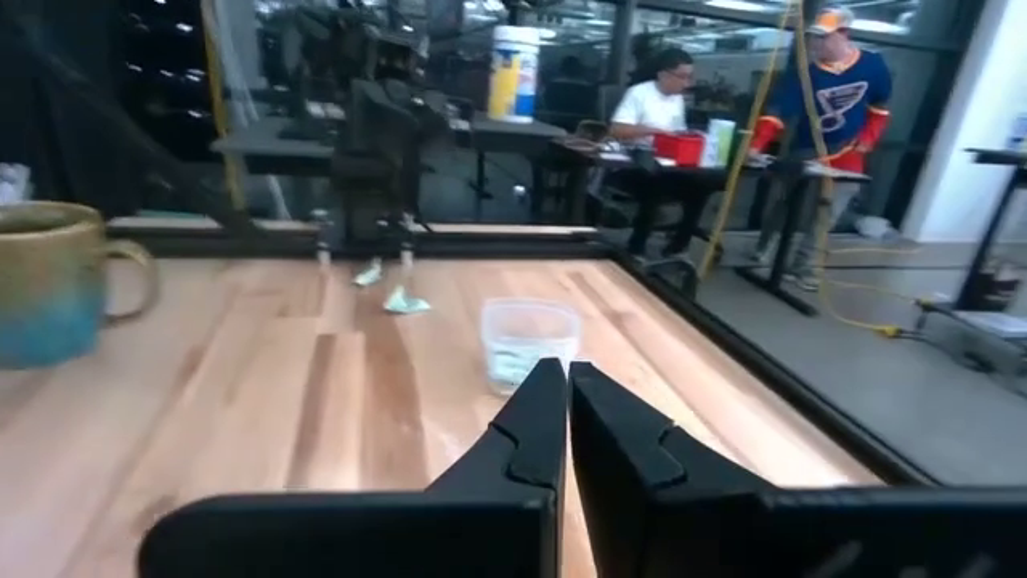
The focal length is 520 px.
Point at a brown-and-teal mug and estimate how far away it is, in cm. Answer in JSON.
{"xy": [58, 249], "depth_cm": 37.1}
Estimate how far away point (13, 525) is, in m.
0.28
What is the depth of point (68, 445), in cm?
33.2
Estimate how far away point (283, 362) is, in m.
0.45
